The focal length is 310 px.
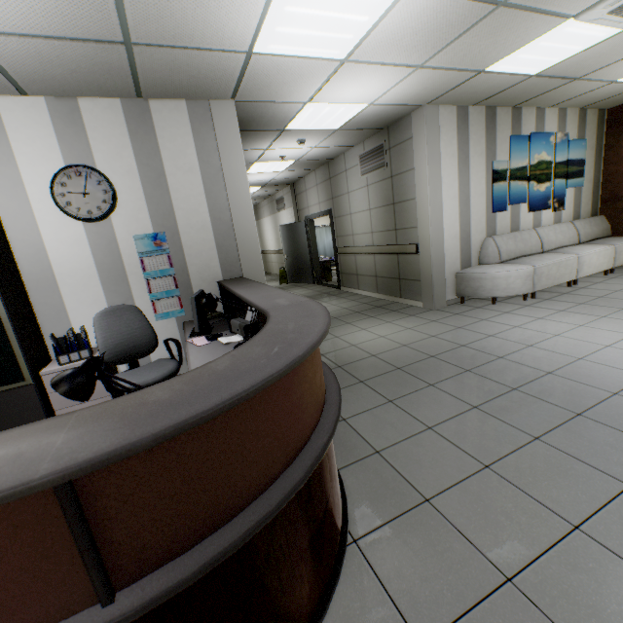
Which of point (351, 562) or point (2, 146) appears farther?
point (2, 146)

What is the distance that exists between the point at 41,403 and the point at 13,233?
1.75 meters

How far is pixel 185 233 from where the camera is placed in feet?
12.5

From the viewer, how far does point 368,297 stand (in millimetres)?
7328

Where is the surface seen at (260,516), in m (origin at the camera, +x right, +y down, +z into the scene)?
(-0.16, 0.65, 0.98)

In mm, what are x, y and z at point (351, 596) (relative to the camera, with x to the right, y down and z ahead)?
(184, 1299, 1421)

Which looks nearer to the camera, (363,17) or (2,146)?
(363,17)

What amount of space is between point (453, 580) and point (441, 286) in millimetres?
4780

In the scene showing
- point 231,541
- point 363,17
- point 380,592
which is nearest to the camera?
point 231,541

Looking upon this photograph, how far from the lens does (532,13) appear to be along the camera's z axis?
2.88 meters

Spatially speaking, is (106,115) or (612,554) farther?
(106,115)

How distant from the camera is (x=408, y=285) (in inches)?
241

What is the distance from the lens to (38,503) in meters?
0.71

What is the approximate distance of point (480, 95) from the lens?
4773 mm

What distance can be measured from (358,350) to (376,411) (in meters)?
1.48

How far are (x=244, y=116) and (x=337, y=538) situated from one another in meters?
4.78

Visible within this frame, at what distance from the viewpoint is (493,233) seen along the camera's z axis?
19.4 ft

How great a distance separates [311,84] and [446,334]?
3596 mm

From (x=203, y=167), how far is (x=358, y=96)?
2274 mm

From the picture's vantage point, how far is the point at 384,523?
1745 mm

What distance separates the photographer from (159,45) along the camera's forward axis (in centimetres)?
260

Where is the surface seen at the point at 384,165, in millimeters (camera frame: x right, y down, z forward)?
(1394, -2798, 5988)

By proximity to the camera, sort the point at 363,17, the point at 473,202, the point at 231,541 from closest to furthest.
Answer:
the point at 231,541 < the point at 363,17 < the point at 473,202
